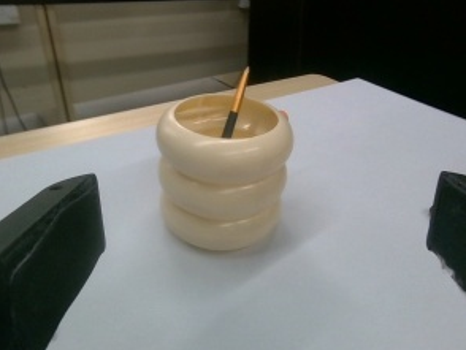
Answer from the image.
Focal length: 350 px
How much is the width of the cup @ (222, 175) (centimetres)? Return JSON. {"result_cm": 9.6}
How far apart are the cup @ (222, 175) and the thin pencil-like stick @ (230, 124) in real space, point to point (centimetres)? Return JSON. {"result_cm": 6.4}
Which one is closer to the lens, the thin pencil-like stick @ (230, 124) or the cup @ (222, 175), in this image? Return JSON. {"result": "cup"}
